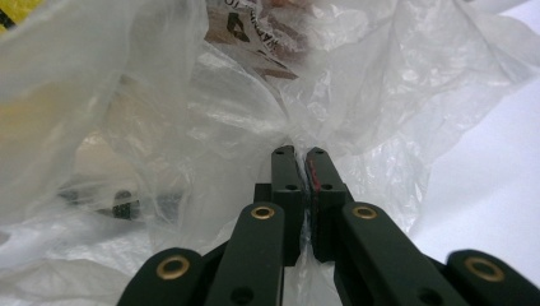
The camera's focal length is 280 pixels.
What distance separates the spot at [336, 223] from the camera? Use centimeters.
Its depth is about 7.6 cm.
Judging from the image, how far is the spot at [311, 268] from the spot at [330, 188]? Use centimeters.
2.5 cm or so.
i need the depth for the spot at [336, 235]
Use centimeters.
Somewhere near 7.8 cm.
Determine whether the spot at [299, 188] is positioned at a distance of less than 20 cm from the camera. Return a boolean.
true
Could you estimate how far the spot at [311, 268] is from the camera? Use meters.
0.084 m, roughly.
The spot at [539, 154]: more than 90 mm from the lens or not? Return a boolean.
true
